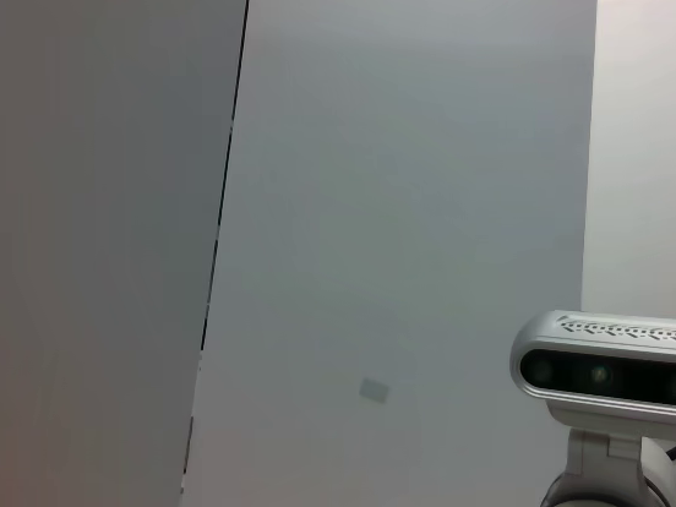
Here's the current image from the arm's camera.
point (573, 130) camera depth = 799 millimeters.
point (250, 50) camera depth = 890 millimeters.
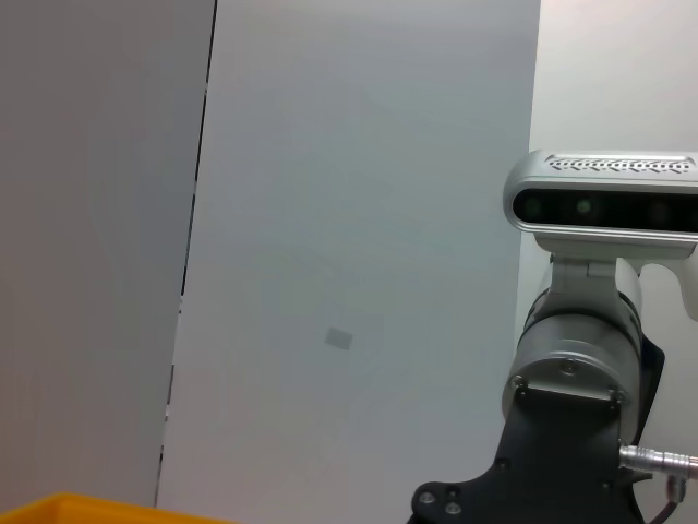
point (284, 199) camera depth = 805 millimeters.
point (687, 32) camera depth = 2266 millimeters.
